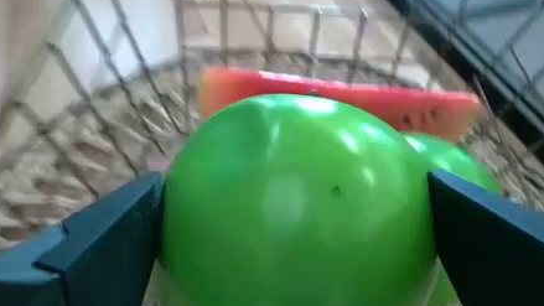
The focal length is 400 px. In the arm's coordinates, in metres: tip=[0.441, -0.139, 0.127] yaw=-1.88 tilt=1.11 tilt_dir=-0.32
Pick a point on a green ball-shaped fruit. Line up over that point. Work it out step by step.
Green ball-shaped fruit: pixel (298, 257)
Going straight down, the gripper lands at: (307, 197)
Gap right in the image ≈ -0.006 m
Gap up in the image ≈ -0.025 m
Image right, in the arm's axes = (cos(yaw), sin(yaw)) = (cos(-1.88), sin(-1.88)) = (-0.304, -0.953)
Image up, in the arm's axes = (-sin(yaw), cos(yaw)) = (0.953, -0.304)
Move = gap right × image right + gap up × image up = -0.006 × (-0.304, -0.953) + (-0.025) × (0.953, -0.304) = (-0.022, 0.013) m
Target = tip + move = (0.441, -0.139) + (-0.022, 0.013) = (0.419, -0.126) m
Distance to move = √((-0.022)² + 0.013²) = 0.026 m
Lined up to begin with (within 0.02 m)? 0.026 ≥ 0.02, so no
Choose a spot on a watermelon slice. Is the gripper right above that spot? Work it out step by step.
Watermelon slice: pixel (435, 113)
Going straight down, the gripper lands at: (307, 197)
Gap right in the image ≈ 0.067 m
Gap up in the image ≈ 0.072 m
Image right, in the arm's axes = (cos(yaw), sin(yaw)) = (cos(-1.88), sin(-1.88)) = (-0.304, -0.953)
Image up, in the arm's axes = (-sin(yaw), cos(yaw)) = (0.953, -0.304)
Move = gap right × image right + gap up × image up = 0.067 × (-0.304, -0.953) + 0.072 × (0.953, -0.304) = (0.048, -0.086) m
Target = tip + move = (0.441, -0.139) + (0.048, -0.086) = (0.489, -0.225) m
Distance to move = √(0.048² + (-0.086)²) = 0.098 m
Lined up (within 0.02 m)? 0.098 ≥ 0.02, so no
